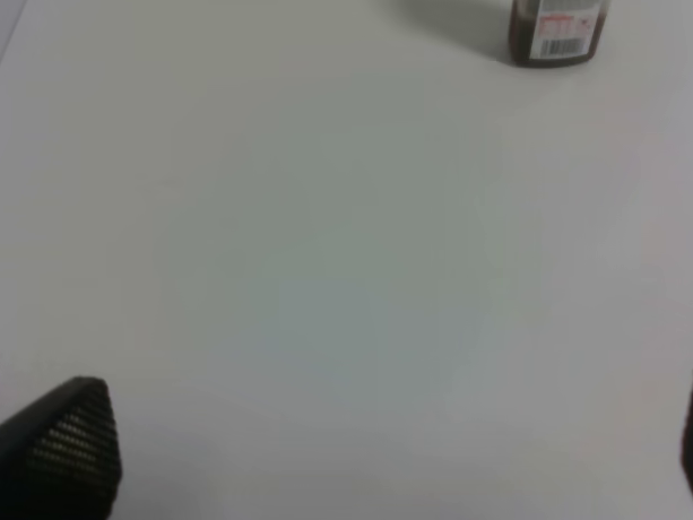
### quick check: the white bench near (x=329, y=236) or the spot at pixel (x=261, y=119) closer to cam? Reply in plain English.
Of the white bench near (x=329, y=236) and the spot at pixel (x=261, y=119), the camera is closer to the white bench near (x=329, y=236).

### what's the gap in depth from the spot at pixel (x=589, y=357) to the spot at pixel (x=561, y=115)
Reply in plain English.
How much farther the spot at pixel (x=561, y=115) is than the spot at pixel (x=589, y=357) from the camera: 0.120 meters.

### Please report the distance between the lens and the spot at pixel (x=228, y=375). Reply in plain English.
The z-distance from the camera to the spot at pixel (x=228, y=375) is 0.368 meters.

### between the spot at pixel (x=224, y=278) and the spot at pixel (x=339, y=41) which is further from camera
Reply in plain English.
Of the spot at pixel (x=224, y=278) and the spot at pixel (x=339, y=41), the one farther from the camera is the spot at pixel (x=339, y=41).

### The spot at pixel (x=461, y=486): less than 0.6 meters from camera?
yes

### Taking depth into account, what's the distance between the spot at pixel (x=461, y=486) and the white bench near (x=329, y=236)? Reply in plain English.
The spot at pixel (x=461, y=486) and the white bench near (x=329, y=236) are 0.171 meters apart.

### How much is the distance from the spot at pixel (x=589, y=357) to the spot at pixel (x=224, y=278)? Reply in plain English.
The 3D distance between the spot at pixel (x=589, y=357) and the spot at pixel (x=224, y=278) comes to 0.210 meters.

